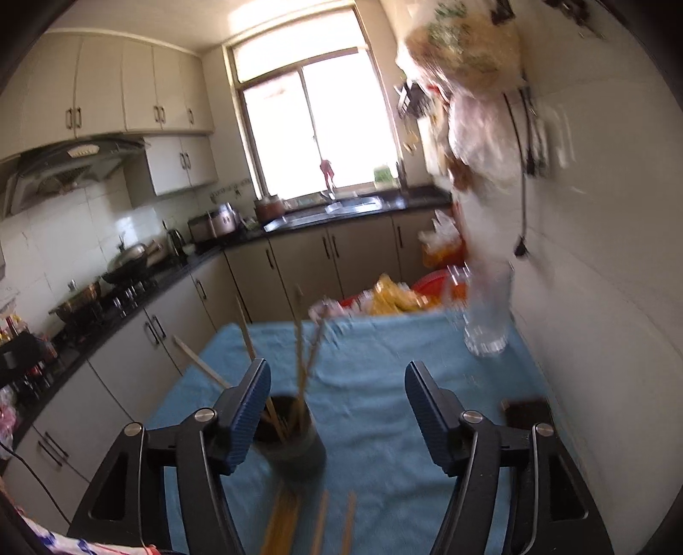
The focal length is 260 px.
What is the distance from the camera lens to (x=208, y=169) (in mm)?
1796

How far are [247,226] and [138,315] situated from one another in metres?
1.21

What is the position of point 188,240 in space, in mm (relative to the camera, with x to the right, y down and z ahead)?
(-1209, -442, 1867)

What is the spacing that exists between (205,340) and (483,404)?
4.729 ft

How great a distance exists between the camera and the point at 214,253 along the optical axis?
60.20 inches

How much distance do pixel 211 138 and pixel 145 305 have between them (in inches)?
62.75

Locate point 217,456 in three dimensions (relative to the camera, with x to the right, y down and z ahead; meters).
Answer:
(-0.035, 0.047, 0.060)

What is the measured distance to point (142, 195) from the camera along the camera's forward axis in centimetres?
129.3

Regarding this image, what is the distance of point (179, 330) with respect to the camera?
117.9 centimetres

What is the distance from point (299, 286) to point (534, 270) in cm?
135.5

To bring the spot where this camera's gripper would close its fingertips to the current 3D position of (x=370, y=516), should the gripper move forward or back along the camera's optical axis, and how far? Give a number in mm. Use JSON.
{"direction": "forward", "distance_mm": 84}

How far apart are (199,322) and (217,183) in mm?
1291

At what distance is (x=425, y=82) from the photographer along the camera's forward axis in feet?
1.85

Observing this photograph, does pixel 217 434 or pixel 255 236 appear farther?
pixel 255 236

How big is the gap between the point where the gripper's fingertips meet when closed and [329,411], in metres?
0.28

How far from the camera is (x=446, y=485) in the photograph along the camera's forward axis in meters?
0.23

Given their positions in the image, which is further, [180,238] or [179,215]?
[179,215]

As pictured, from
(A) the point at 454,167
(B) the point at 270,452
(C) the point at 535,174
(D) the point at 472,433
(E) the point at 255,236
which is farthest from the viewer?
(E) the point at 255,236

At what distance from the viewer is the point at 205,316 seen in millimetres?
1399

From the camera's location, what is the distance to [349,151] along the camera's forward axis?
5.850 feet

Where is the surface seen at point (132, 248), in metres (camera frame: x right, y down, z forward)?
(-1.115, -0.255, 1.090)

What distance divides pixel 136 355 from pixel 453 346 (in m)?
1.20

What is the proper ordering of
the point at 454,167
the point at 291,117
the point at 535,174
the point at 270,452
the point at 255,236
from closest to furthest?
the point at 270,452 < the point at 535,174 < the point at 454,167 < the point at 255,236 < the point at 291,117

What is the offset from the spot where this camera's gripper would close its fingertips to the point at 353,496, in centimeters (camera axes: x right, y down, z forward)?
(1.9, 20.1, 11.4)

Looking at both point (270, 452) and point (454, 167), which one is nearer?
point (270, 452)

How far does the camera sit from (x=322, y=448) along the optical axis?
0.926 ft

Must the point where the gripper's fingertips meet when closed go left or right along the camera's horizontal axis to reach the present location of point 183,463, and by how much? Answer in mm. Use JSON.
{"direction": "left", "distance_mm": 43}
